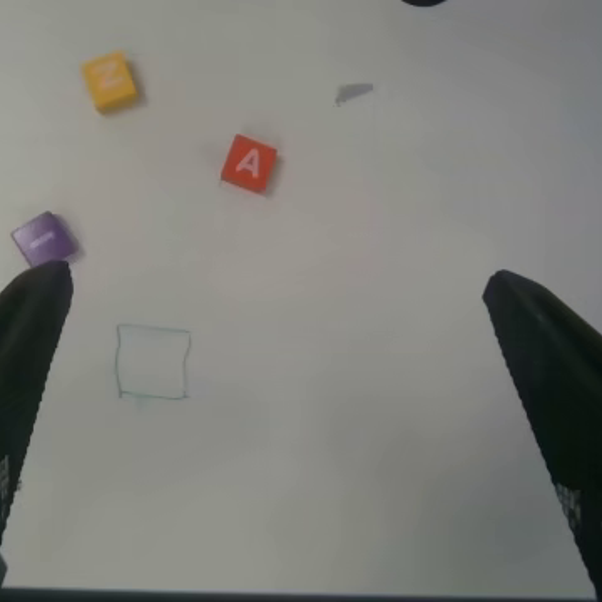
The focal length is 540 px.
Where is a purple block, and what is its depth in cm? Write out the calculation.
Location: (44, 239)
Edges: (26, 255), (66, 228)
Span in the image = √((66 − 26)² + (255 − 228)²) = 48 px
True span ≈ 3.2 cm
Distance = focal length × true span ÷ span in the image = 540 × 3.2 ÷ 48 = 36.0 cm
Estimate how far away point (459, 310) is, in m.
0.385
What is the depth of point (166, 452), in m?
0.377
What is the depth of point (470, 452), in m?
0.386
